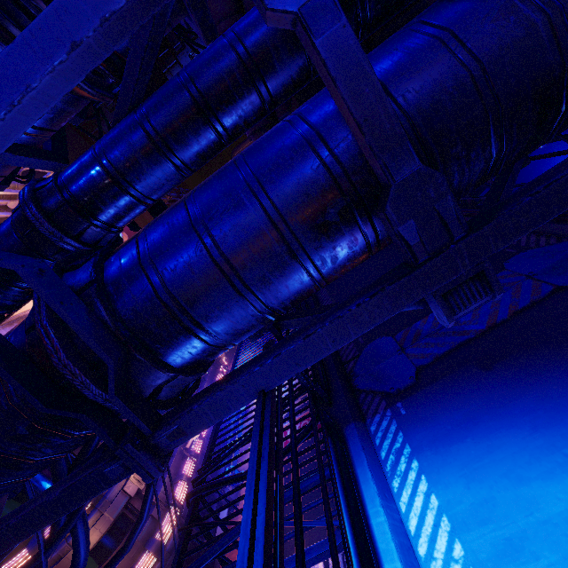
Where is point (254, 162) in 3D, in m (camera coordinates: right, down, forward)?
(-0.21, -0.86, 2.02)

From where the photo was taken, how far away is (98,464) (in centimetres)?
217

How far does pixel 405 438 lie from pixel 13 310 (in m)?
4.29

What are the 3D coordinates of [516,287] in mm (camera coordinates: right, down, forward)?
(2714, 36, 3309)

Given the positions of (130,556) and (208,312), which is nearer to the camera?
(208,312)

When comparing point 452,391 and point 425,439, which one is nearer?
point 425,439

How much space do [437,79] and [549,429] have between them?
8.18 ft

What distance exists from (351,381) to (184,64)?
293 feet

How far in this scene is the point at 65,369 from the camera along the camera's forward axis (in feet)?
6.48

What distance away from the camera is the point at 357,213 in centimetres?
192

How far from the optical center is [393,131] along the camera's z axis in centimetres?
150

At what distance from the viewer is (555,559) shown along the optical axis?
1.54 meters

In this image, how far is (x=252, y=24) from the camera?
225 cm

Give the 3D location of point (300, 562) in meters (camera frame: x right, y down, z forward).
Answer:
(0.07, 1.24, 1.27)

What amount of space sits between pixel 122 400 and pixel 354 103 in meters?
2.36

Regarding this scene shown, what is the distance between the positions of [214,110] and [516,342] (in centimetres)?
352

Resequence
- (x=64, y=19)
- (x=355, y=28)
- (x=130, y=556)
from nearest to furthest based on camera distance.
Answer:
(x=64, y=19)
(x=355, y=28)
(x=130, y=556)

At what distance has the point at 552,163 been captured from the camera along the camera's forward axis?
13.5m

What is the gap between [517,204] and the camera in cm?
164

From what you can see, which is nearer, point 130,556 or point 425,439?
point 425,439

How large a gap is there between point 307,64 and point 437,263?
6.63ft

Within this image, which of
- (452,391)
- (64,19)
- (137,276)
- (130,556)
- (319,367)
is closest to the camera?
(64,19)

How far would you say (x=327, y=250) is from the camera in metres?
2.04
